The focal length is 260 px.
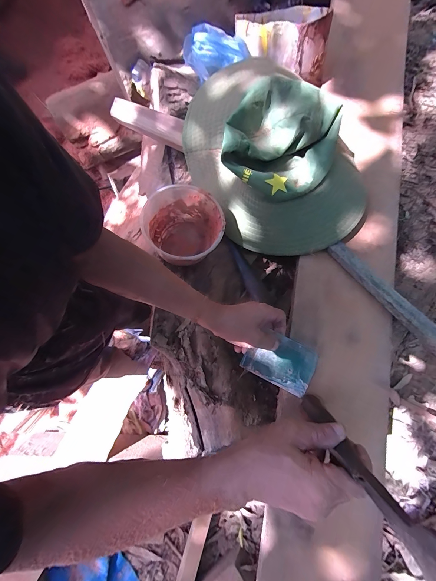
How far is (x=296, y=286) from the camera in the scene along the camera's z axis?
44.5 centimetres

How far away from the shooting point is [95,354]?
0.593 m

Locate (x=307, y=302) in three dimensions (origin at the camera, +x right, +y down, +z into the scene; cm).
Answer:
(15.5, 2.2, 44.4)

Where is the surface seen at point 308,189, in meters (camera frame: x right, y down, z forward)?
(0.139, -0.156, 0.392)

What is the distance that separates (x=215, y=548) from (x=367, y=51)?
172.5 centimetres

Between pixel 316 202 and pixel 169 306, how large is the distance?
10.95 inches

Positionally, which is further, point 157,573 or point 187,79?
point 157,573

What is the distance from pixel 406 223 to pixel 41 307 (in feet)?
2.081

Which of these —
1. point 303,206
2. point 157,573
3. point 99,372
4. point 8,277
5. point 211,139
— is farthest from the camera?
point 157,573

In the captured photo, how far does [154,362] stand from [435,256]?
3.646 ft

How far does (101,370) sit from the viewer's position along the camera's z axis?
81.2 cm

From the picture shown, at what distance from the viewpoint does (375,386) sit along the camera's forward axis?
418 millimetres

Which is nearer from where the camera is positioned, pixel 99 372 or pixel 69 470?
pixel 69 470

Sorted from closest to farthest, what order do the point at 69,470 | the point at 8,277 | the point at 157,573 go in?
the point at 8,277 < the point at 69,470 < the point at 157,573

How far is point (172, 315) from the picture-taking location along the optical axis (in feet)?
1.628

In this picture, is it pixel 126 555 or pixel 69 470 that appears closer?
pixel 69 470

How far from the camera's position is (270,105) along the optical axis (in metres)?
0.410

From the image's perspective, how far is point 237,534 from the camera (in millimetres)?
1110

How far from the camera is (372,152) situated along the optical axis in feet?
1.608

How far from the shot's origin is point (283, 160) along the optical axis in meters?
0.408

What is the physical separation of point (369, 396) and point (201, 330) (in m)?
0.306

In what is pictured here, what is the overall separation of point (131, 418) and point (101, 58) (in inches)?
89.06

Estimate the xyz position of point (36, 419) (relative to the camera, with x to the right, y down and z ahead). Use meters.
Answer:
(-0.801, 0.569, 1.124)
